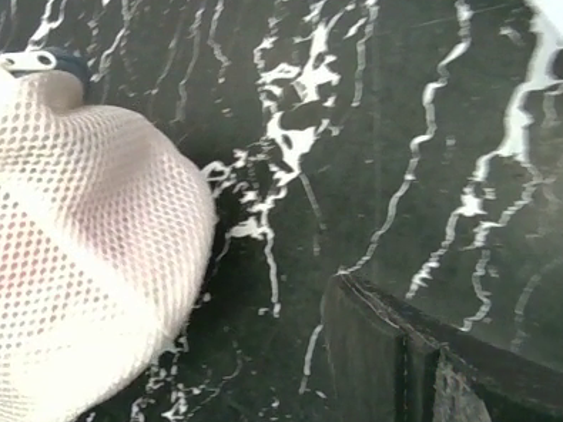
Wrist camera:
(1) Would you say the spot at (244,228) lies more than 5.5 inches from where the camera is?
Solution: Yep.
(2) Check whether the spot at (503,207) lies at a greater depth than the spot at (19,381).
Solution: Yep.
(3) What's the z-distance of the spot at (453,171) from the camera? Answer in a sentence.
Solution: From the viewpoint of this photo, the spot at (453,171) is 11.1 inches away.
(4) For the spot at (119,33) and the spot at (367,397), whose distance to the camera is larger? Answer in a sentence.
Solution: Checking the spot at (119,33) against the spot at (367,397), the farther from the camera turns out to be the spot at (119,33).
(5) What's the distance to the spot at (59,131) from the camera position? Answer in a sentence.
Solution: Seen from the camera, the spot at (59,131) lies at a depth of 8.3 inches.
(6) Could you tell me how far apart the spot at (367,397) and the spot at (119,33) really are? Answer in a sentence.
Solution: The distance of the spot at (367,397) from the spot at (119,33) is about 12.7 inches.
